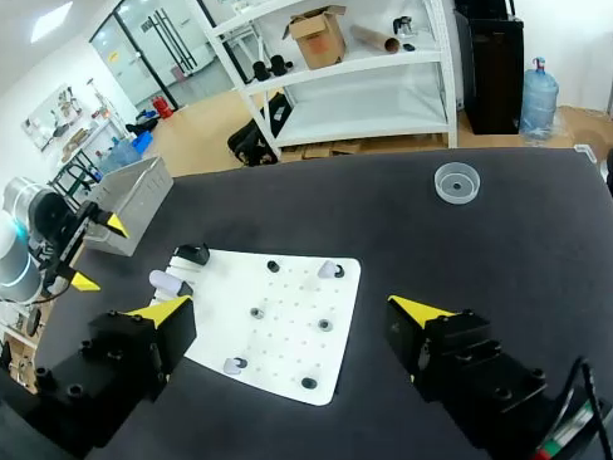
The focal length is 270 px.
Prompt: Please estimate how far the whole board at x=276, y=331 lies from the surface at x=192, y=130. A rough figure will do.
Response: 3153 mm

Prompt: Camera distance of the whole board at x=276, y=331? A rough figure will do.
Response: 270 mm

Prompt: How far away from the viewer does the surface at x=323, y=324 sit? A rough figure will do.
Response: 256 mm

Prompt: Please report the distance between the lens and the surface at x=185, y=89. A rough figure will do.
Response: 3401 mm

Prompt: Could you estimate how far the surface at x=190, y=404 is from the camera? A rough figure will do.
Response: 247 mm

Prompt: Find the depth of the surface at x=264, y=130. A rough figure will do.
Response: 1598 mm

